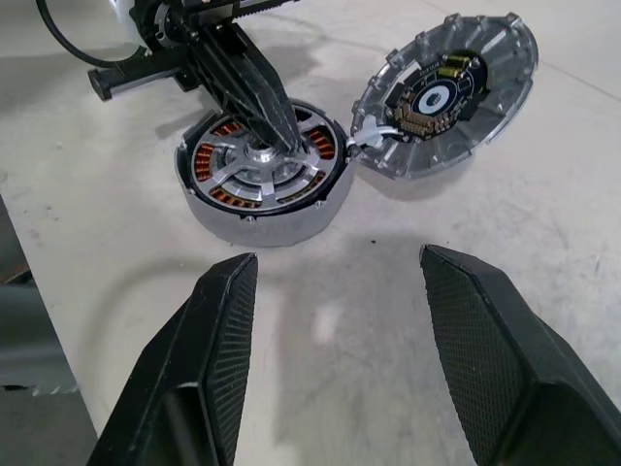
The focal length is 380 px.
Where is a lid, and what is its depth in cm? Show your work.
Pixel: (444, 92)
Endpoints: (408, 43), (476, 147)
Span in the image = sqrt((476 - 408)**2 + (147 - 43)**2) = 124 px
Physical span ~ 5.6 cm
Distance = focal length * physical span / span in the image = 380 * 5.6 / 124 = 17.2 cm
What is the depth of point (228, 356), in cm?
7.0
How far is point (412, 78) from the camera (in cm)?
17.8
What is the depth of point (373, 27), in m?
0.302
